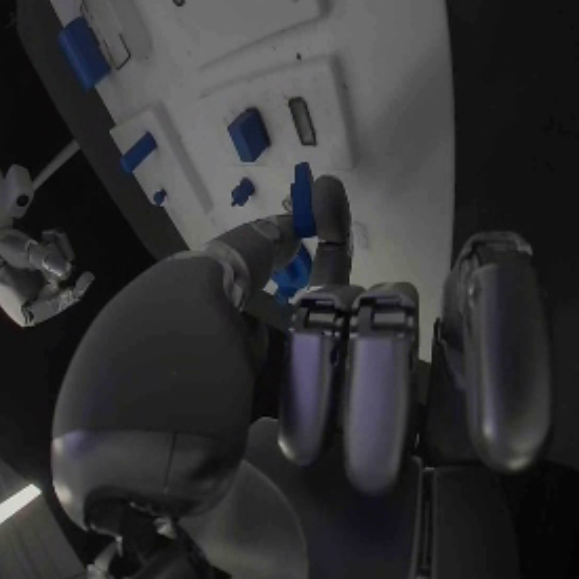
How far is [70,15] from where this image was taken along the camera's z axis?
205 millimetres

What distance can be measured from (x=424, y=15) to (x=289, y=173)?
12.6 centimetres

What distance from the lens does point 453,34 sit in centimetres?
8.6

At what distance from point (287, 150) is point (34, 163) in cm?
163.5

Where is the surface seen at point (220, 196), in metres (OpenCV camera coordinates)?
(-0.071, -0.076, 0.282)

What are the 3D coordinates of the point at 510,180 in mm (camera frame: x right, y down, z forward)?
(106, -39, 109)

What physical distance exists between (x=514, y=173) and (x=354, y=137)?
0.273 ft

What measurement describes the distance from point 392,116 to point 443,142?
2.6 cm

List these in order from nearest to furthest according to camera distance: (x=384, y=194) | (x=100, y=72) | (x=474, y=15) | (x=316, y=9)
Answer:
(x=474, y=15), (x=316, y=9), (x=384, y=194), (x=100, y=72)

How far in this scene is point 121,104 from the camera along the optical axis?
0.905 feet

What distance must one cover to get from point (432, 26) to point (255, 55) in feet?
0.324

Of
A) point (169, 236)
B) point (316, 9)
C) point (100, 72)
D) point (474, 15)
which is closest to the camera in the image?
point (474, 15)

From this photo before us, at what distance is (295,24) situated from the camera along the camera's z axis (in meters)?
0.107

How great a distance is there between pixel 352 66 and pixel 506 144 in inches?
3.04

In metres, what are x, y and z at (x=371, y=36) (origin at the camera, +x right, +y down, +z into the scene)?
(0.037, -0.087, 0.102)

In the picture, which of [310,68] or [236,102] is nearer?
[310,68]

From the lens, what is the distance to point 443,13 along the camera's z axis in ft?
0.260

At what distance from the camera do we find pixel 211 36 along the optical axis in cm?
13.7

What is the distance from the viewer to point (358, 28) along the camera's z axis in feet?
0.335

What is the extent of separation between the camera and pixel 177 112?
0.224 meters

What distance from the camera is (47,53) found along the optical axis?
1.097ft

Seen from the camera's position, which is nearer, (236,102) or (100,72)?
(236,102)

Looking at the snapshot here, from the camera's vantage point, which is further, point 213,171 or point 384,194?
point 213,171
